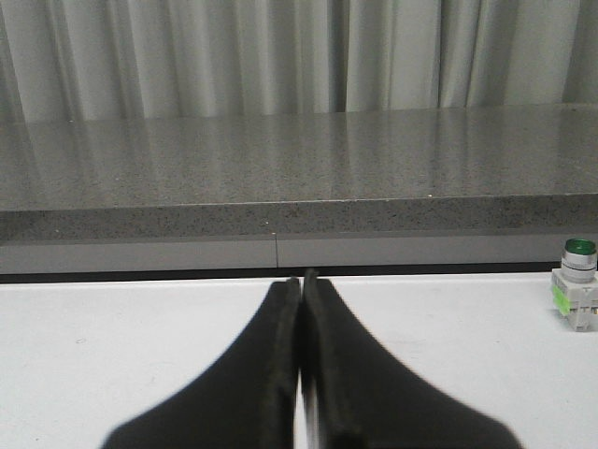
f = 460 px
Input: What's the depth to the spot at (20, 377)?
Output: 40.5cm
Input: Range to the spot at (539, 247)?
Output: 52.2cm
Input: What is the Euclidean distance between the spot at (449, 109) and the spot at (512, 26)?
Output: 24.5cm
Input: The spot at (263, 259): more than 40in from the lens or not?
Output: no
